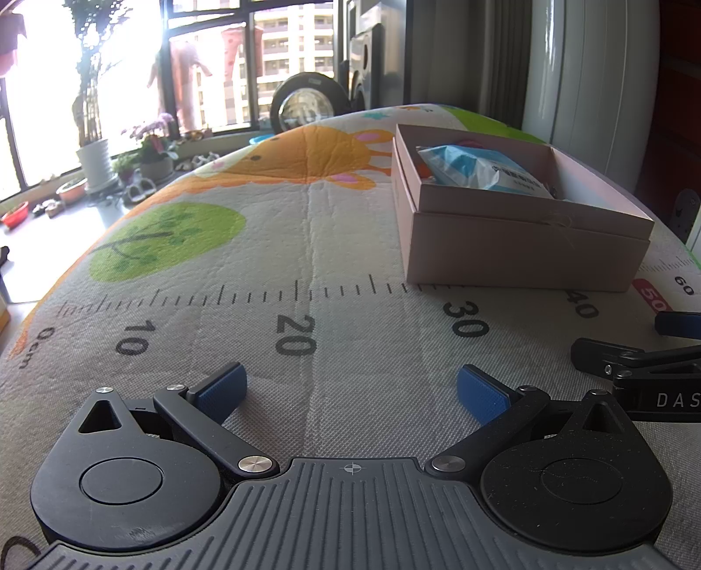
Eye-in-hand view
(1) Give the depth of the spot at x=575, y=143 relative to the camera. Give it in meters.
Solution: 0.514 meters
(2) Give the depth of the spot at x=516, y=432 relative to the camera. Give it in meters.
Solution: 0.069 meters
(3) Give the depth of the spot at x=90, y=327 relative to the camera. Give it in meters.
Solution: 0.169 meters
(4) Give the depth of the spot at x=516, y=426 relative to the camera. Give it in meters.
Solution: 0.072 meters
